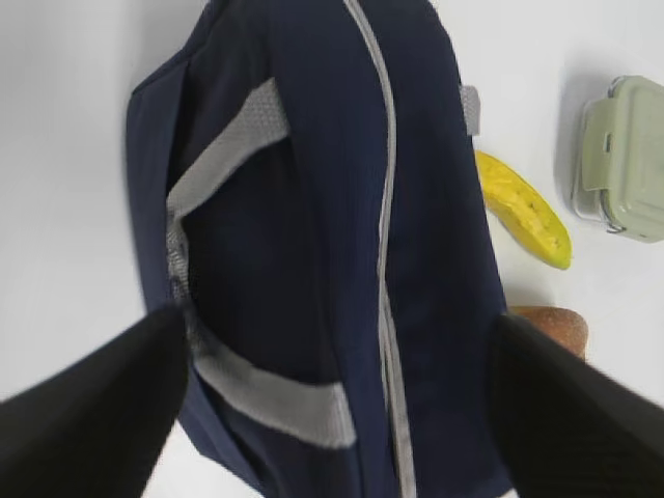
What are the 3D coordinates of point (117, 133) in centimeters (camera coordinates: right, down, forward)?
(-9.9, -4.5, 23.7)

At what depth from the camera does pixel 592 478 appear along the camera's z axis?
77 millimetres

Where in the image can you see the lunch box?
[628,156]

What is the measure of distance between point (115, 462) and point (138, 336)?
23mm

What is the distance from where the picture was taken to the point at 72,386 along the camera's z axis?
0.264ft

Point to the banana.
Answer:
(524, 206)

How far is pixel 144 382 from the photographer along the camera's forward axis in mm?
96

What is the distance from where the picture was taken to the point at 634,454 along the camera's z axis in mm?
67

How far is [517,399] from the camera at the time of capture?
0.340ft

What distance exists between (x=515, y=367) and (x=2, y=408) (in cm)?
8.9

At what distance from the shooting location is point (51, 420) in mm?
70

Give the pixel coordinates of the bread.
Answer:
[555,324]

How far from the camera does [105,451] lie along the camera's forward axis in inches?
3.19

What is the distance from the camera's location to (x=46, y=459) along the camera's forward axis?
6.3 centimetres

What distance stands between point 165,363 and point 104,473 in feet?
0.09

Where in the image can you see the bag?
[300,187]

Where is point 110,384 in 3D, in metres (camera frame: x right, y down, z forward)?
(-0.036, 0.025, 0.083)
